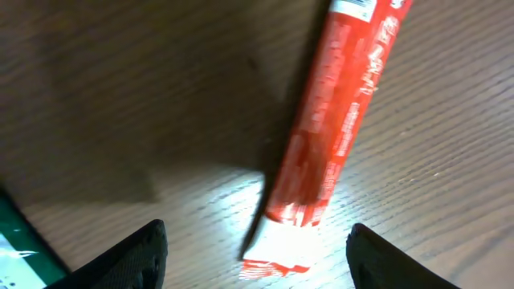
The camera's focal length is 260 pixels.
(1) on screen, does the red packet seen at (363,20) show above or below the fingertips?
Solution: above
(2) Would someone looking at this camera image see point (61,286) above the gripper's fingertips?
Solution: no
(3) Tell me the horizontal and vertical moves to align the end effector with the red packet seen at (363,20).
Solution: right by 3.8 cm, up by 7.1 cm
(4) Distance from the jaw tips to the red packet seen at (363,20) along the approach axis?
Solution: 3.1 cm
